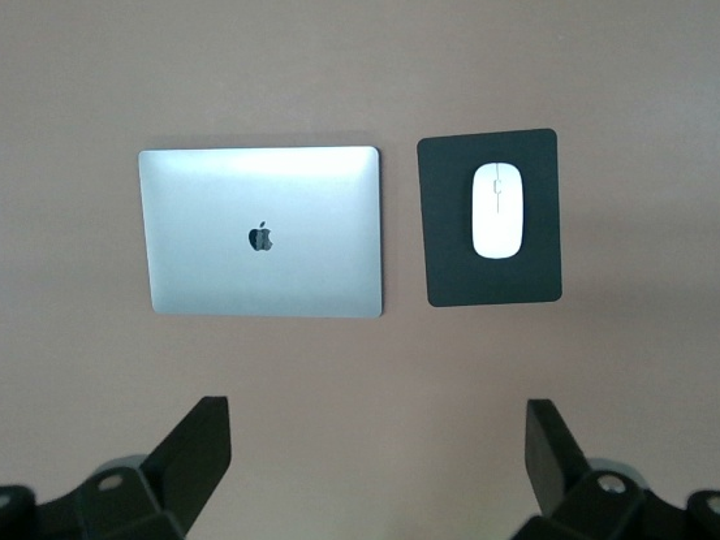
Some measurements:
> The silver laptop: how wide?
About 0.212 meters
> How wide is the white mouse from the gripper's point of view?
About 0.058 meters
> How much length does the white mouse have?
About 0.112 meters
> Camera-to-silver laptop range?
About 0.632 meters
